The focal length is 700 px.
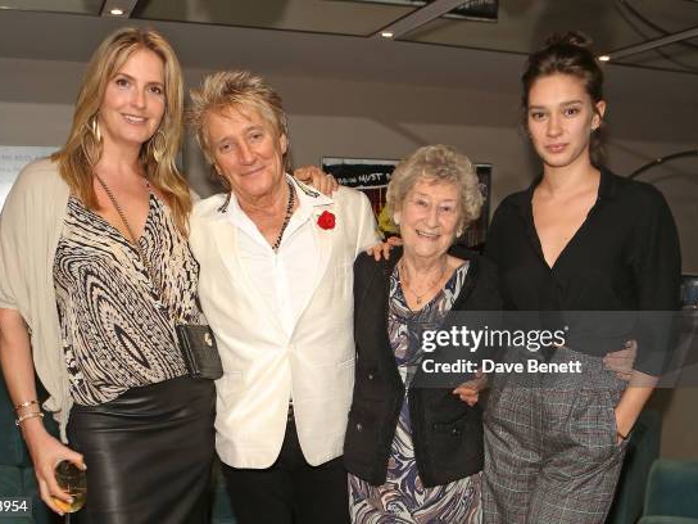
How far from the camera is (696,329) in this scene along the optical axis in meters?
3.52

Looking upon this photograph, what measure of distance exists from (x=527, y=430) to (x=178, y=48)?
350cm

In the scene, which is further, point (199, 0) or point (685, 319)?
point (685, 319)

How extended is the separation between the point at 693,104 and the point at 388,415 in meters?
6.43

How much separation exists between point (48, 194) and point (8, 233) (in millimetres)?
140

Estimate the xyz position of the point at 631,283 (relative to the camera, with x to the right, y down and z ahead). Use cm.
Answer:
(69, 5, 172)

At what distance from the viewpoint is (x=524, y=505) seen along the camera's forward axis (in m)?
1.80

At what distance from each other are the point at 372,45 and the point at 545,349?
9.70ft

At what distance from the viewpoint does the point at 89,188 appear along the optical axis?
5.78 feet

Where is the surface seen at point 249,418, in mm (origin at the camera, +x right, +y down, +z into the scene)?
(-261, 409, 1831)

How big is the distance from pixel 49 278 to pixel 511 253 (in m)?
1.17

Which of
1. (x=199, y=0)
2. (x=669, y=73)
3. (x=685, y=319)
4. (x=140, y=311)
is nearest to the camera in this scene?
(x=140, y=311)

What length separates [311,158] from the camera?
564 centimetres

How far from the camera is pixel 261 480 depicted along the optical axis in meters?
1.91

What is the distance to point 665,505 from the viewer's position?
2.83 metres

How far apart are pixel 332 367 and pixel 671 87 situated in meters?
5.19

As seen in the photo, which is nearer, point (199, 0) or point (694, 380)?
point (199, 0)

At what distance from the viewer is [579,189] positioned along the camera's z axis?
1.79 meters

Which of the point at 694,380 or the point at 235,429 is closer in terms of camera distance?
the point at 235,429

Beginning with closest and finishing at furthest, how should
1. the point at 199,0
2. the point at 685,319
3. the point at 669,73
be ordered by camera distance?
1. the point at 199,0
2. the point at 685,319
3. the point at 669,73

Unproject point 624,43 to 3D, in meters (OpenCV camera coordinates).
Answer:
(1.27, -1.01, 3.25)

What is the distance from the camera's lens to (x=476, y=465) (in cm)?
184

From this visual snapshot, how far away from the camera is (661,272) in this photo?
1.67 m
